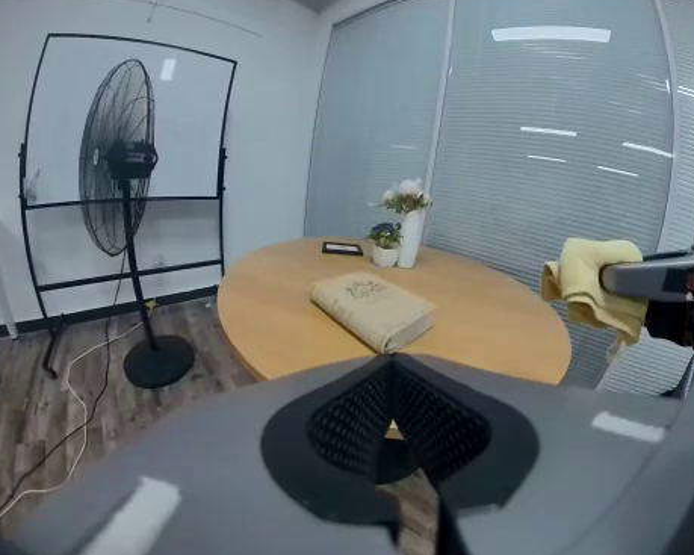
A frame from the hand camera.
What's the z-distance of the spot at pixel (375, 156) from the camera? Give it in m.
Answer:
1.277m
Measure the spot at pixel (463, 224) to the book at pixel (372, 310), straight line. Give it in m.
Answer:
0.835m
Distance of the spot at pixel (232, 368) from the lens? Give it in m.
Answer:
1.226m
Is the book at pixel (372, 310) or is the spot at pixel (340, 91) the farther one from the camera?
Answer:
The spot at pixel (340, 91)
